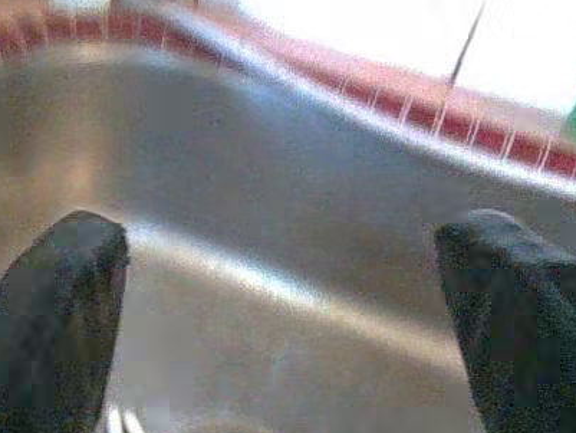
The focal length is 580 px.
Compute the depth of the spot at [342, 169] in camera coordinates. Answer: I'd estimate 33.7cm.
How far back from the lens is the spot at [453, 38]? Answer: Estimated at 38.3cm.
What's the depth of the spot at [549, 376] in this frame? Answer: Looks like 7.3cm.
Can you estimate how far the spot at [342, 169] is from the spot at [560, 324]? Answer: ~26.8cm
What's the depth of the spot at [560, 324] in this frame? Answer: Around 7.2cm.
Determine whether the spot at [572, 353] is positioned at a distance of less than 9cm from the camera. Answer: yes
